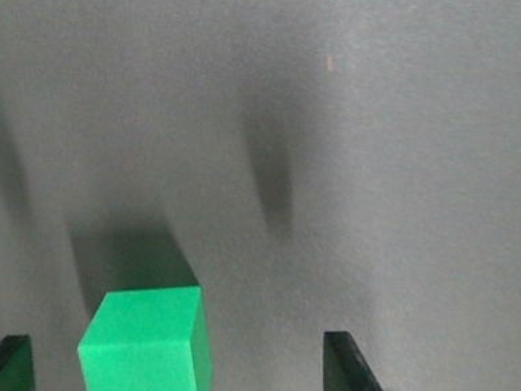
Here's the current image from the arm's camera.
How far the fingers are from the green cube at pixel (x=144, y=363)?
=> 15 mm
